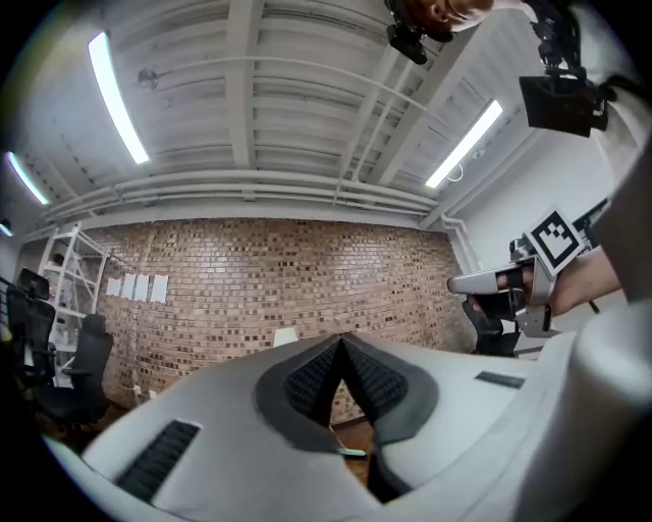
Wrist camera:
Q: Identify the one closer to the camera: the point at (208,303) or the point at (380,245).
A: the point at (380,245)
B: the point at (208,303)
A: B
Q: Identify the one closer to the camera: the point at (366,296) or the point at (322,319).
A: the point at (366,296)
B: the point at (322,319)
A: B
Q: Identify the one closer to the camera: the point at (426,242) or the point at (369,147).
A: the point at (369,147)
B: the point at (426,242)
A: A
